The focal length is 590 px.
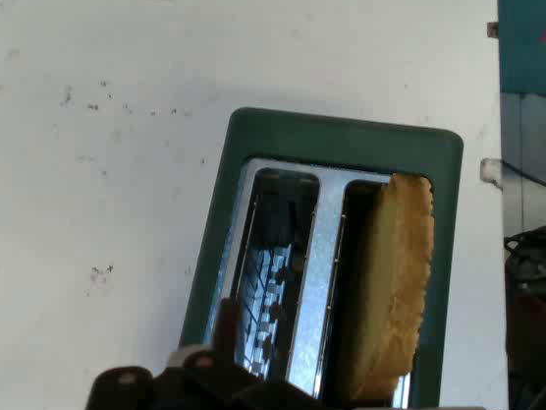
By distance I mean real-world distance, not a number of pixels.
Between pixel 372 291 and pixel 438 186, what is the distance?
0.225ft

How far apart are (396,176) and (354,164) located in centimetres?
4.4

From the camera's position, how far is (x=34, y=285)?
1.513ft

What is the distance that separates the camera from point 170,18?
0.539 m

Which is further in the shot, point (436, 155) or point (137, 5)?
point (137, 5)

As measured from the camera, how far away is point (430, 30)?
1.691 feet

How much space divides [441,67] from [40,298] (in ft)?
1.223

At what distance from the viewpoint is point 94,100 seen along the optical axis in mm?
515

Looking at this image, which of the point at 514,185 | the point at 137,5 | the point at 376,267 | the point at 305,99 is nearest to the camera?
the point at 376,267

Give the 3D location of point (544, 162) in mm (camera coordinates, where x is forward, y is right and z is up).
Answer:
(1065, 478, 74)

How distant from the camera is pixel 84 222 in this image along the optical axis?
47.6cm

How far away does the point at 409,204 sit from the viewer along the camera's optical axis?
25.0 cm

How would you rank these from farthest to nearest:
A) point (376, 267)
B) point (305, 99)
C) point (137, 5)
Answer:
point (137, 5), point (305, 99), point (376, 267)

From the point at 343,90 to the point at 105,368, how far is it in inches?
11.39

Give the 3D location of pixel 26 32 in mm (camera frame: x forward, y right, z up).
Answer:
(545, -225, 157)

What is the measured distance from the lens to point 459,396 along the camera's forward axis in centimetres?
41.2

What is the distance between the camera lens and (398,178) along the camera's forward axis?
0.263 m

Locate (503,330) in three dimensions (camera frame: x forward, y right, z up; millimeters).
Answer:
(426, 163, -89)

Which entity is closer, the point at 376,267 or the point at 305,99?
the point at 376,267

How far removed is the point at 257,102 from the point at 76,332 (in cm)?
23.4

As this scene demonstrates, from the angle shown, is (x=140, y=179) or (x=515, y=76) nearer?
(x=140, y=179)

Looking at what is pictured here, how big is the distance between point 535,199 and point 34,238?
859mm

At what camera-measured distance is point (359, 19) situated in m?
0.524
